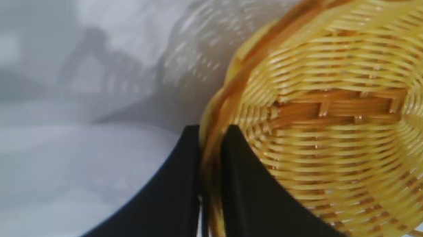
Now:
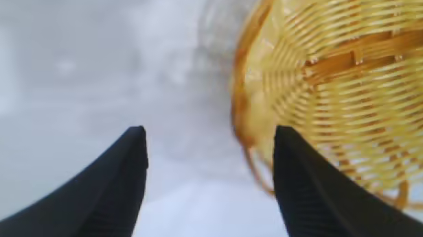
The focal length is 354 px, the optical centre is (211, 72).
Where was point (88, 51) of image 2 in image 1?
out of view
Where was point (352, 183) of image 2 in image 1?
on the gripper
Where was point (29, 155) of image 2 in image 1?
out of view
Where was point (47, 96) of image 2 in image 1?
out of view
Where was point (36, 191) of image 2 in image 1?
out of view
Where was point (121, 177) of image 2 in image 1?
on the gripper
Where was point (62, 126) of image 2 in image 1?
out of view
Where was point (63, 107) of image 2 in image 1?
out of view
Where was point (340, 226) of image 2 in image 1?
on the gripper
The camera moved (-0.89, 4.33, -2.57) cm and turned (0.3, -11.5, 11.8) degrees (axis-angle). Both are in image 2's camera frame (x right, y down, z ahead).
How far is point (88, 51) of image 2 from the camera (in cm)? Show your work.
Match in image 1: out of view, so can't triangulate
Depth by eye: about 14.6 cm
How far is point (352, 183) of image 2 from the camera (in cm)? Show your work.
Match in image 1: it moves with the camera, so can't triangulate
Depth by eye: about 8.6 cm
